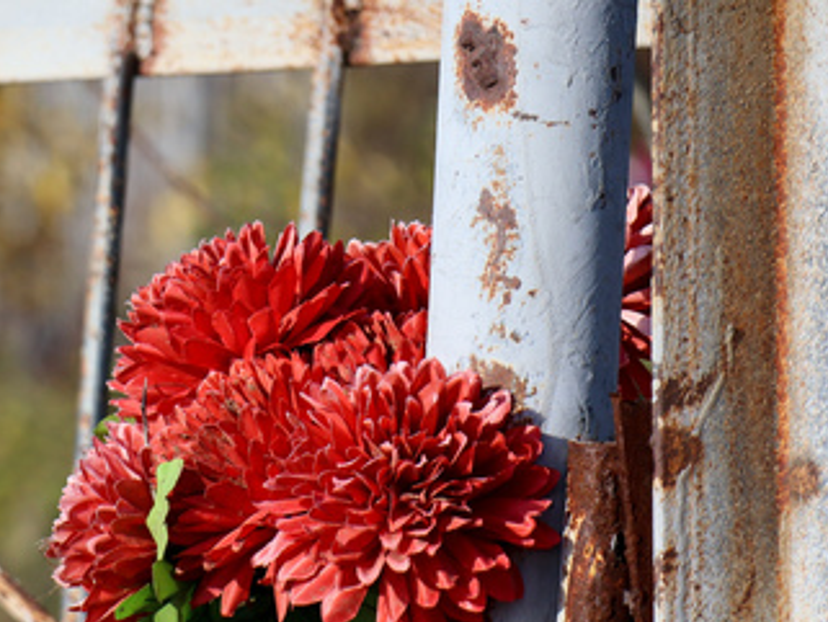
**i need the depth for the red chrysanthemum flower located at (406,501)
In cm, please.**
Estimated at 89.4 cm.

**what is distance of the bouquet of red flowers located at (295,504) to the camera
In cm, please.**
Around 90.7 cm.

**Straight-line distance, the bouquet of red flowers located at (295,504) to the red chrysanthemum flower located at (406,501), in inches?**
Just about 1.7 in.

